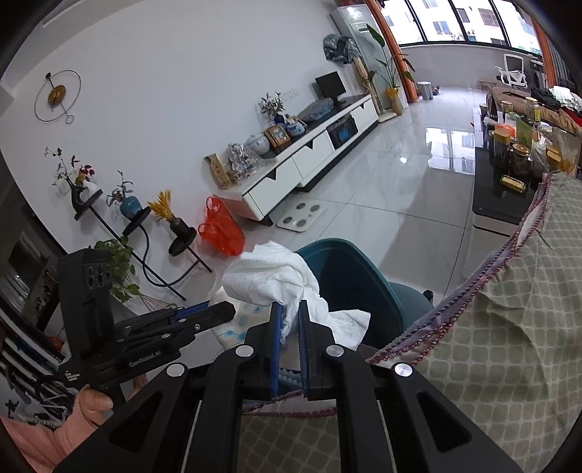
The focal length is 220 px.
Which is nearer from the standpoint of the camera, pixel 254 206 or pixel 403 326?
pixel 403 326

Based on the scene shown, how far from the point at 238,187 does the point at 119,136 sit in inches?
36.48

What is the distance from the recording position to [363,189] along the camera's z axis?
4.732ft

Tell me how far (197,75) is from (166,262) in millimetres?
1417

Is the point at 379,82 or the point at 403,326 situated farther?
the point at 379,82

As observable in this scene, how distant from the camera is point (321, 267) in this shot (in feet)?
1.014

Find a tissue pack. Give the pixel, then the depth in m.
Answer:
(233, 324), 0.182 m

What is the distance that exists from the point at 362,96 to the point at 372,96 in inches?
11.22

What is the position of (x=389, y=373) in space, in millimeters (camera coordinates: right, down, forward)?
(35, 42, 63)

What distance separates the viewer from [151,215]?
1.241m

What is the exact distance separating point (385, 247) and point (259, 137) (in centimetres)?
123.7

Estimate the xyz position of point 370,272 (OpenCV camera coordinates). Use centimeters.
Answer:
(9.0, 2.3, 23.2)

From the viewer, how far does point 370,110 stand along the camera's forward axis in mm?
2025

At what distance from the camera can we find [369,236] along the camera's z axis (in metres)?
1.140

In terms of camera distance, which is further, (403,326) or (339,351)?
(403,326)

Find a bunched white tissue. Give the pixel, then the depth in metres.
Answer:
(269, 273), 0.129 metres

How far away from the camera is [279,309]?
10.7 cm

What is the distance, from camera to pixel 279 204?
1765 millimetres

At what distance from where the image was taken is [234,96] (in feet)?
4.659

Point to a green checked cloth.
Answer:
[491,338]
